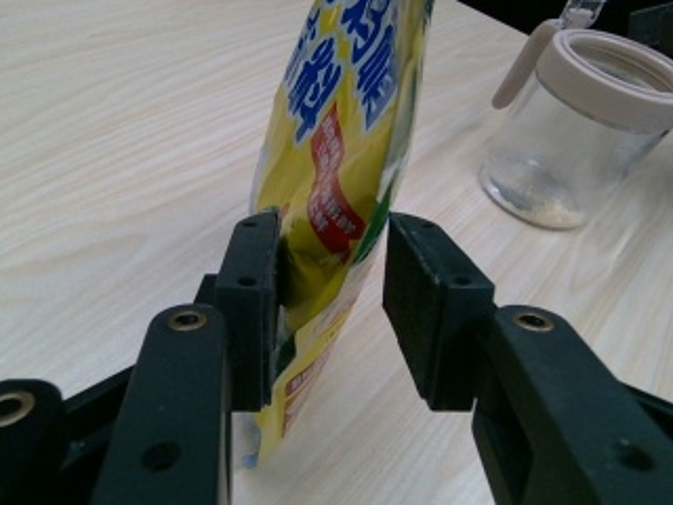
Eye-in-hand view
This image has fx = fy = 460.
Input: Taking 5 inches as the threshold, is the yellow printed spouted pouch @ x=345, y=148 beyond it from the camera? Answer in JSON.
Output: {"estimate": false}
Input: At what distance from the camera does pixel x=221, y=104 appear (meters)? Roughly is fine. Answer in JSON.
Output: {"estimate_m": 0.31}
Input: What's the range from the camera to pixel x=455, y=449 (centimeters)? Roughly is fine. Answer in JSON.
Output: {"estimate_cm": 19}
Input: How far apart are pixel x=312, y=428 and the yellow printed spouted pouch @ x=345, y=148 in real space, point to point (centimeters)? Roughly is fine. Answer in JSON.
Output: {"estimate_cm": 13}
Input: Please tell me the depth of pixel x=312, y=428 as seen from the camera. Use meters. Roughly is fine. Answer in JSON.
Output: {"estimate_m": 0.18}
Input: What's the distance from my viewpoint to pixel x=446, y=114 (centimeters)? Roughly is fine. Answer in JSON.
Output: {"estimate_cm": 37}
